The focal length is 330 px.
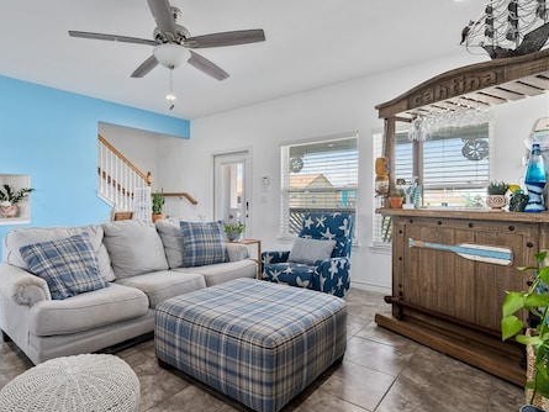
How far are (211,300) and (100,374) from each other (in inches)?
33.0

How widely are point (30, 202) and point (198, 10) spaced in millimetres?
3476

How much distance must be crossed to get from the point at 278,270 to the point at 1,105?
4.06m

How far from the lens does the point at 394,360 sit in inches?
98.2

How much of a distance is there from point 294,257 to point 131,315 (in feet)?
7.16

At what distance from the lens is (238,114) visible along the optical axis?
225 inches

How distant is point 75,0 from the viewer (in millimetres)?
2414

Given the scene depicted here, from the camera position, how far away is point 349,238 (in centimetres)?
404

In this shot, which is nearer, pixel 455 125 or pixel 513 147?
pixel 455 125

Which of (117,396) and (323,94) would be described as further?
(323,94)

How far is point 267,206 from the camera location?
17.7 ft

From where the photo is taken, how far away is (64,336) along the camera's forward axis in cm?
205

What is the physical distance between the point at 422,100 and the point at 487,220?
3.44ft

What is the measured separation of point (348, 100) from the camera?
4533mm

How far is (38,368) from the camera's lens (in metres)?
1.47

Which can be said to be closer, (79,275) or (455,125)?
(79,275)

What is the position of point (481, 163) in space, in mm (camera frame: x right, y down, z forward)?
(2127, -447, 3747)

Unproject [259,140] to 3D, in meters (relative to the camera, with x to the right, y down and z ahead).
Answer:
(-0.28, -1.09, 5.44)

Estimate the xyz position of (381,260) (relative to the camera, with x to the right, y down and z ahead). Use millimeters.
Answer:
(1304, 687, 4328)

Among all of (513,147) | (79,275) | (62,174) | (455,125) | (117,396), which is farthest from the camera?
(62,174)

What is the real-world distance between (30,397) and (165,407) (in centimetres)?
74

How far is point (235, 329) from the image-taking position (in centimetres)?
180

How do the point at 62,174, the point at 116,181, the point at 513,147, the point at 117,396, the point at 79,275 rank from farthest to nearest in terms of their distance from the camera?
the point at 116,181, the point at 62,174, the point at 513,147, the point at 79,275, the point at 117,396
